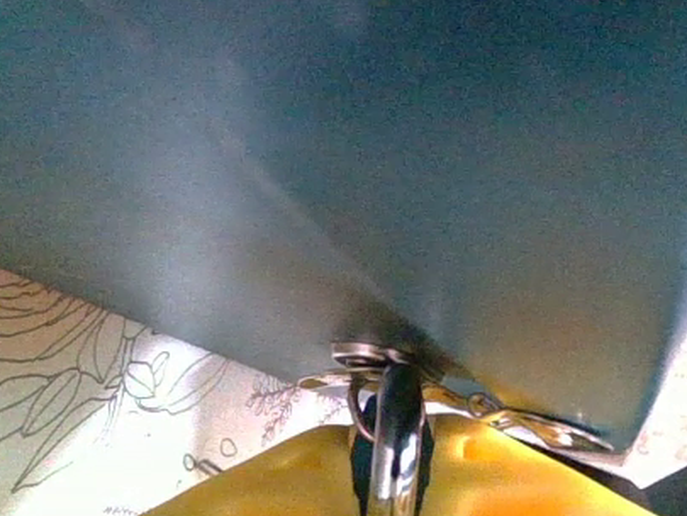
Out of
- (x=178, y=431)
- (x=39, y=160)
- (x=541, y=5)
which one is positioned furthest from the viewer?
(x=178, y=431)

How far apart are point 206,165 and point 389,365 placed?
0.136 feet

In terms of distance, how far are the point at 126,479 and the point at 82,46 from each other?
8.9 cm

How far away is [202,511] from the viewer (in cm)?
7.1

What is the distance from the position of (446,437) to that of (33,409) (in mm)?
56

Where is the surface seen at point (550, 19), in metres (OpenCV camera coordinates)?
(0.011, -0.013, 0.034)

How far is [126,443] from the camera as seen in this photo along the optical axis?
11.1 cm

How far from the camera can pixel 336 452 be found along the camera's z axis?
0.275ft

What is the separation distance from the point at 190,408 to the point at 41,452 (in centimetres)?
3.4

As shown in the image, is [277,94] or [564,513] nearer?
[277,94]

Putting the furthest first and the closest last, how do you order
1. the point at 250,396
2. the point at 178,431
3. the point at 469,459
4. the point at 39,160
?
the point at 250,396
the point at 178,431
the point at 469,459
the point at 39,160

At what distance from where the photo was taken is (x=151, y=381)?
115 mm

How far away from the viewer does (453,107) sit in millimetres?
41

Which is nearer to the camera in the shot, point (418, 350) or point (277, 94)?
point (277, 94)

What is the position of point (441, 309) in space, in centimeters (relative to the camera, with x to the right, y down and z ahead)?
(1.0, 0.5, 6.7)

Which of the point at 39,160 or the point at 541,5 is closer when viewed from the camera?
the point at 541,5

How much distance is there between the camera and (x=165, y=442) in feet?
0.40

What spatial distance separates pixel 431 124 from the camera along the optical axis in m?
0.04

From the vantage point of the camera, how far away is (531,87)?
0.04 m

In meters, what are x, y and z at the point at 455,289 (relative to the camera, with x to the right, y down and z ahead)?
(0.011, 0.003, 0.063)

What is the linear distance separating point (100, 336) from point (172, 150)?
61 mm

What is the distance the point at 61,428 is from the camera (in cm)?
9.8
